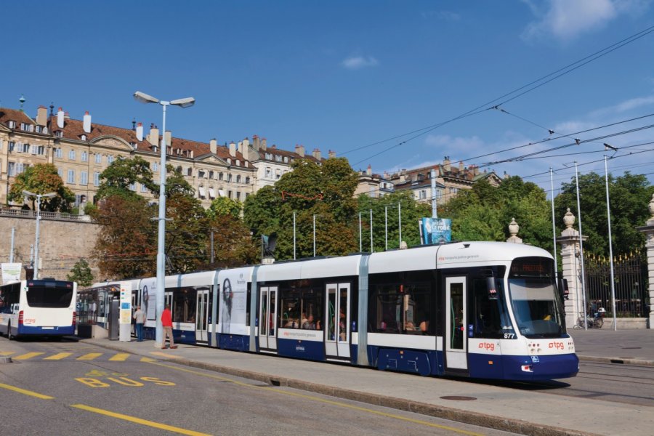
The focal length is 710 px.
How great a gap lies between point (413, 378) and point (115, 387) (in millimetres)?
6554

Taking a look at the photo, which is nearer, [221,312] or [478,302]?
[478,302]

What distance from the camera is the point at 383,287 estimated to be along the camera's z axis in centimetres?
1827

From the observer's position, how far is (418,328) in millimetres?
16719

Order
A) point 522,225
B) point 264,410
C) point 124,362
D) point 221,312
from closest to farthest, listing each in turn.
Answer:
point 264,410
point 124,362
point 221,312
point 522,225

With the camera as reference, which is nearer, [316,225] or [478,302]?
[478,302]

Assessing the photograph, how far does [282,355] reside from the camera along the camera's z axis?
74.1 ft

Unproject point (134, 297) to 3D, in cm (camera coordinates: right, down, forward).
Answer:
(-1011, 419, 3744)

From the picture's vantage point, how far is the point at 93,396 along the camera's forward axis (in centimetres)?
1228

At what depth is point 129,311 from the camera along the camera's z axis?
31.1 meters

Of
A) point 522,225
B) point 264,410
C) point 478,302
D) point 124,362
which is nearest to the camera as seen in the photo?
point 264,410

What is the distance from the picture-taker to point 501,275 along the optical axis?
588 inches

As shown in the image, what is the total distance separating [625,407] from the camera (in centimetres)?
1104

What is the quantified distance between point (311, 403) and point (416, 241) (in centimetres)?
6555

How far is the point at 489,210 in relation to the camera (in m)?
73.2

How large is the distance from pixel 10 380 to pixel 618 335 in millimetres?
25991

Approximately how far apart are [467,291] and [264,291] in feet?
32.0

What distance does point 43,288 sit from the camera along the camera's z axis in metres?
32.1

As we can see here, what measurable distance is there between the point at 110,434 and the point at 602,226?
6295 cm

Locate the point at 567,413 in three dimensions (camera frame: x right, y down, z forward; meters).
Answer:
(3.52, 2.86, 10.44)

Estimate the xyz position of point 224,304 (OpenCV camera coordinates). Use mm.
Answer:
(-3848, 3223, 26641)

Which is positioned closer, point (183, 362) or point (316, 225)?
point (183, 362)

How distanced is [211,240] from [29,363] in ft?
105
